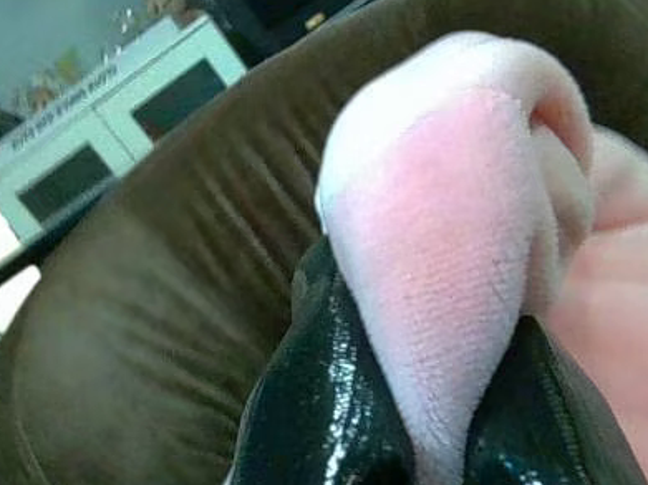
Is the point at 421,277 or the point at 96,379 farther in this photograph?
the point at 96,379

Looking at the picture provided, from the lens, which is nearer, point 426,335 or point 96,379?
point 426,335

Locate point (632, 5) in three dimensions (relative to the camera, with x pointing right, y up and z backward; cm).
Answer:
(26.5, 20.3, -56.1)

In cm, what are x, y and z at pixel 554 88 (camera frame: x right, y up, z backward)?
(2.8, 1.9, -8.2)

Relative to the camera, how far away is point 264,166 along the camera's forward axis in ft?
2.73

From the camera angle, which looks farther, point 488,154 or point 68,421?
point 68,421

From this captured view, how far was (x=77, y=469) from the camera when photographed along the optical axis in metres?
0.67

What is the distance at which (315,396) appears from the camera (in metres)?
0.06

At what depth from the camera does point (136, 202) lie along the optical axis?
0.86 metres

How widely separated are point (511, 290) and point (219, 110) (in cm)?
84.9

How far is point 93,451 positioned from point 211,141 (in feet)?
1.27

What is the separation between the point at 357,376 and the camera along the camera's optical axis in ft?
0.20

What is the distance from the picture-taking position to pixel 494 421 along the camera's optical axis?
60 mm

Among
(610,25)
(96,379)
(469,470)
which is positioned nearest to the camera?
(469,470)

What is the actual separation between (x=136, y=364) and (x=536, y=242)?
2.418ft

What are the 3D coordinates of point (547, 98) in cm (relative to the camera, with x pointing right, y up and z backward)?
(2.7, 1.7, -8.0)

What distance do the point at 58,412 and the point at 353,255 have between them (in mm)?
699

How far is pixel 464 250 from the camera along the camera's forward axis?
6.3cm

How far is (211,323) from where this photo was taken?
80.2 cm

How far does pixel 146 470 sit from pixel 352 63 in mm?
509

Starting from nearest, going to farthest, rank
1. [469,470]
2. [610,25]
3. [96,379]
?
1. [469,470]
2. [610,25]
3. [96,379]

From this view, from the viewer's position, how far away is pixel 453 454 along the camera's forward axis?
6.2 cm
